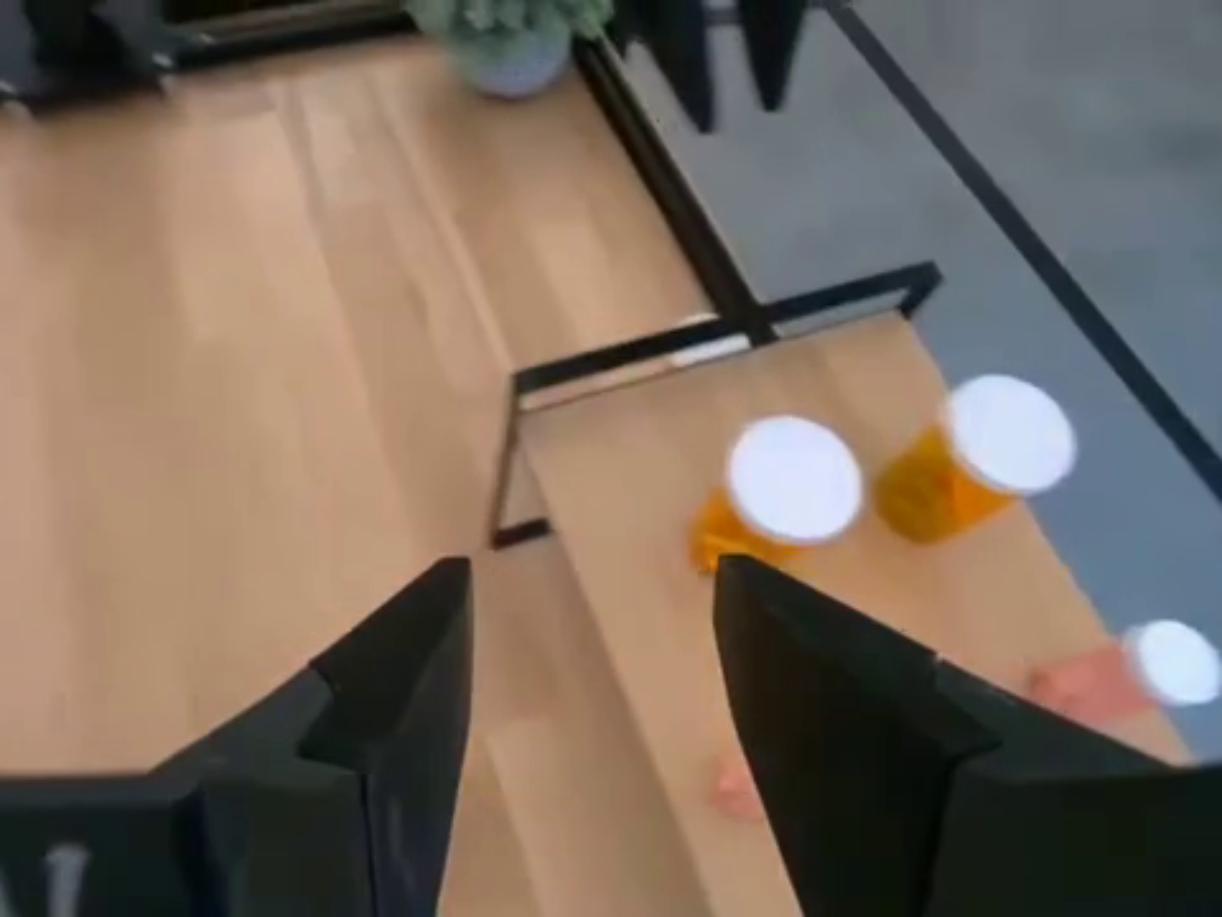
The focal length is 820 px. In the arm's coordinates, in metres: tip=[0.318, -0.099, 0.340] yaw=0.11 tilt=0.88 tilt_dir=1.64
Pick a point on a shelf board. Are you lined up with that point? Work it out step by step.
Shelf board: pixel (612, 574)
Spot straight below the gripper: (524, 831)
Error right in the image ≈ 0.028 m
Error up in the image ≈ 0.080 m
Image right, in the arm's axes = (cos(yaw), sin(yaw)) = (cos(0.11), sin(0.11)) = (0.994, 0.110)
Image up, in the arm's axes = (-sin(yaw), cos(yaw)) = (-0.110, 0.994)
Move = error right × image right + error up × image up = 0.028 × (0.994, 0.110) + 0.080 × (-0.110, 0.994) = (0.019, 0.083) m
Goal = tip + move = (0.318, -0.099) + (0.019, 0.083) = (0.337, -0.016) m
Distance to move = √(0.019² + 0.083²) = 0.085 m
Lined up (within 0.02 m)? 0.085 ≥ 0.02, so no
